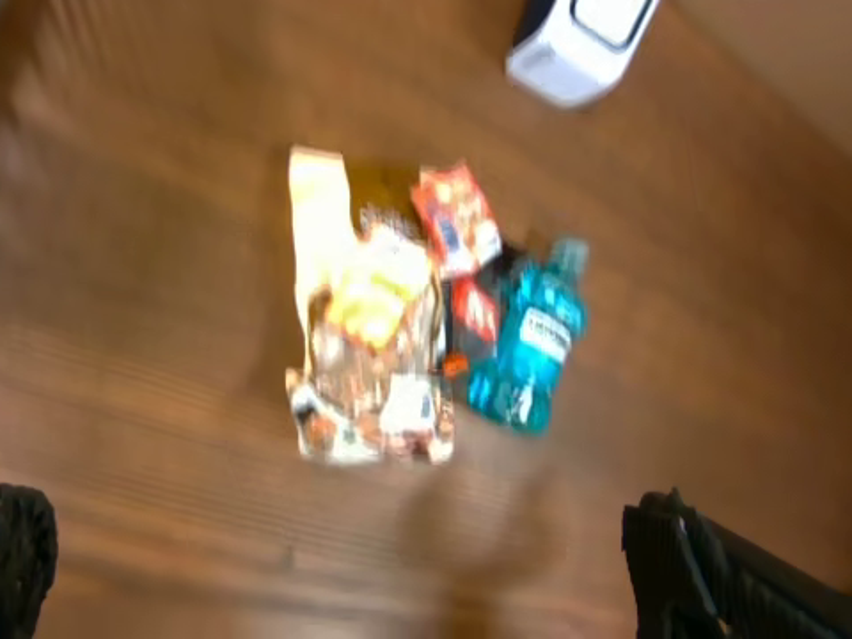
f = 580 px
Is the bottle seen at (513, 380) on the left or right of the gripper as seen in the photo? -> Right.
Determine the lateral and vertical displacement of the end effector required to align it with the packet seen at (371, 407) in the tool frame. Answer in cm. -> Right 2.0 cm, down 17.2 cm.
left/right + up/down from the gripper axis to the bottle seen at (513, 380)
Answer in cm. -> Right 14.0 cm, down 18.2 cm.
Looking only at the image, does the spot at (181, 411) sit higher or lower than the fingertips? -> Higher.
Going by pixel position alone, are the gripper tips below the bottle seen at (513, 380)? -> Yes.
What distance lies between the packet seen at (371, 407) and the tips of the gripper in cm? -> ~33.2 cm.
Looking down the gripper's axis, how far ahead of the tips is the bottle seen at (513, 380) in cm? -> ~33.5 cm.
